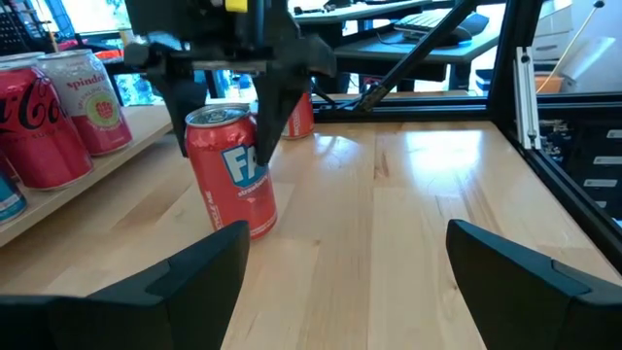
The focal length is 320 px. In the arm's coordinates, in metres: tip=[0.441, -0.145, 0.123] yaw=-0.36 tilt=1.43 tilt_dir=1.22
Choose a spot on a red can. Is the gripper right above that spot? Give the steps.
Red can: at (231, 182)
Spot straight below the gripper: below the picture
Error right in the picture ≈ -0.081 m
Error up in the picture ≈ 0.139 m
Picture right, in the arm's axes = (cos(yaw), sin(yaw)) = (cos(-0.36), sin(-0.36)) = (0.936, -0.352)
Picture up, in the arm's axes = (-sin(yaw), cos(yaw)) = (0.352, 0.936)
Move = error right * picture right + error up * picture up = -0.081 * (0.936, -0.352) + 0.139 * (0.352, 0.936) = (-0.027, 0.159) m
Target = tip + move = (0.441, -0.145) + (-0.027, 0.159) = (0.414, 0.014) m
Distance to move = sqrt((-0.027)^2 + 0.159^2) = 0.161 m
Lined up (within 0.02 m)? 0.161 >= 0.02, so no
